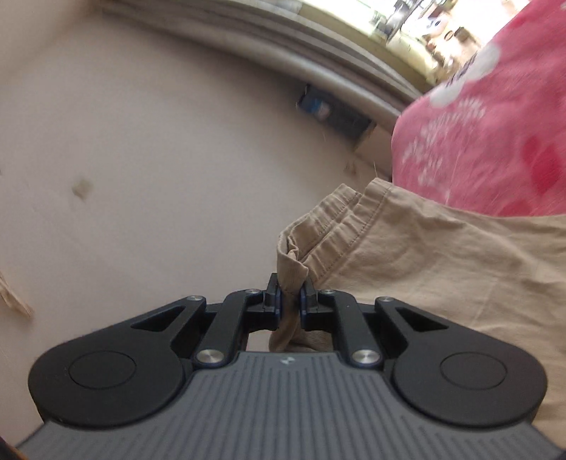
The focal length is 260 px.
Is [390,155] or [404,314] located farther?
[390,155]

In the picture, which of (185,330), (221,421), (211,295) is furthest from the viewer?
(211,295)

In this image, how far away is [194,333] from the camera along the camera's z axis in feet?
0.253

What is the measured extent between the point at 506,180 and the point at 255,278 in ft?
3.223

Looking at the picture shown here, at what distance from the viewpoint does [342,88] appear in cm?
123.6

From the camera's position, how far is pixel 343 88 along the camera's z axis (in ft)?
4.045

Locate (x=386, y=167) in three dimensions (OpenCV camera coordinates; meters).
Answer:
(0.492, -0.340, 1.244)

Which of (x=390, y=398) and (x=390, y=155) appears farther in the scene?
(x=390, y=155)

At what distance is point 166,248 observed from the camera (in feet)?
3.299

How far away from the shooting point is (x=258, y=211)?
1.205m

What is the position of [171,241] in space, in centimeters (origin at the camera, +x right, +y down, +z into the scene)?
(-49.3, 2.5, 102.3)

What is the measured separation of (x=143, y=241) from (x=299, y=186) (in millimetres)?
795

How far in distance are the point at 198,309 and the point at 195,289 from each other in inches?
38.92

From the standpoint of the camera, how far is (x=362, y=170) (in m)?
1.314

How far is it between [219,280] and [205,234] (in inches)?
8.26

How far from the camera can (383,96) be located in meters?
1.301

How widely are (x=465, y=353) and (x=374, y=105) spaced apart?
1434mm

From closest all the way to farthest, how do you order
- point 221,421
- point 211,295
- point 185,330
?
point 221,421
point 185,330
point 211,295

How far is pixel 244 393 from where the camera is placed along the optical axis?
1.82 inches

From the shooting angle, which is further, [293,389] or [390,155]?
[390,155]

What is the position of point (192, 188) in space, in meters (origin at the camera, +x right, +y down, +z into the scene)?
(-0.447, -0.216, 1.142)

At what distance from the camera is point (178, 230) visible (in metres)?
1.051

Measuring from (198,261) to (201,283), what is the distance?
0.092 meters
